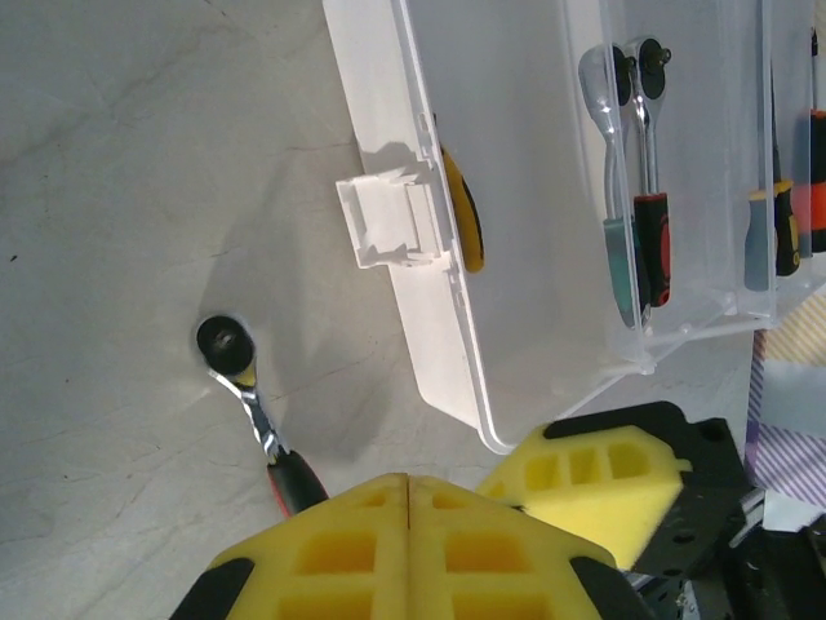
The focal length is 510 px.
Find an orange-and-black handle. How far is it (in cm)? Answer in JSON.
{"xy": [649, 207], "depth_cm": 28.6}
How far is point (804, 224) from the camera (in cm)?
32.4
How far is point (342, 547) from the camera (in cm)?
7.1
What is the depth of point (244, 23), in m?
0.23
